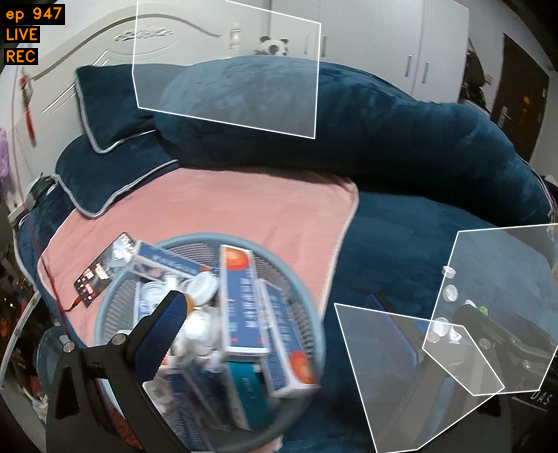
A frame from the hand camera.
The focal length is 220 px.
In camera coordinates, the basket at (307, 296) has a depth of 21.7 cm.
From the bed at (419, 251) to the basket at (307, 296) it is 30.4 cm.
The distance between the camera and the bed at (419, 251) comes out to 37.3 cm.
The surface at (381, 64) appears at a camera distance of 106.0 cm.
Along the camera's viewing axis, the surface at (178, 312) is 9.5 cm out.
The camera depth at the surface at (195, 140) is 48.7 cm.
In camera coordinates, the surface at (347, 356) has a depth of 23.8 cm.
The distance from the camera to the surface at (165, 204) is 41.8 cm.
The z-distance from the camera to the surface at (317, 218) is 42.3 cm.
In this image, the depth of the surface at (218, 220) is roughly 39.1 cm.
